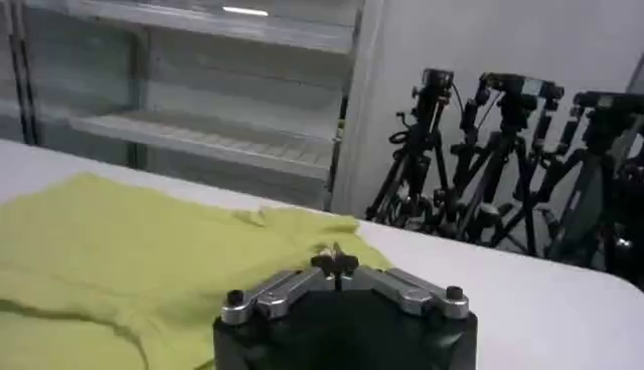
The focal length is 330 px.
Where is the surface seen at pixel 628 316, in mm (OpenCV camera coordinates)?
(364, 150, 398)

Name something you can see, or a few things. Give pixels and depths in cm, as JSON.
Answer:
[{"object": "T-shirt", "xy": [121, 241], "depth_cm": 37.9}]

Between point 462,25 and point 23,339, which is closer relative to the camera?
point 23,339

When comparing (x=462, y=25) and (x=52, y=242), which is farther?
(x=462, y=25)

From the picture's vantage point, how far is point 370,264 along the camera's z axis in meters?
0.415

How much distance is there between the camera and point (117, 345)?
25.1cm

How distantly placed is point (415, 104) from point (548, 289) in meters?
1.113

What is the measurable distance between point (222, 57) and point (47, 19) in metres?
0.539

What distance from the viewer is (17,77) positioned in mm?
978

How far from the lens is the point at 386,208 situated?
108.0 centimetres

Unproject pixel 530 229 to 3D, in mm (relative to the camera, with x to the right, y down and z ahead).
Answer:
(693, 129, 1120)

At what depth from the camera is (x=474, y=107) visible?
1.001 m

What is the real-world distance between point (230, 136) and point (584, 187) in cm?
118.1

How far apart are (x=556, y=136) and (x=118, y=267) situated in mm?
1448

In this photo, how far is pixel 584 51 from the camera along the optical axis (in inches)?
51.25

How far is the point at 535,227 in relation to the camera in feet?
4.321

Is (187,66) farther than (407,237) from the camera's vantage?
Yes

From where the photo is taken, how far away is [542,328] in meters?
0.352
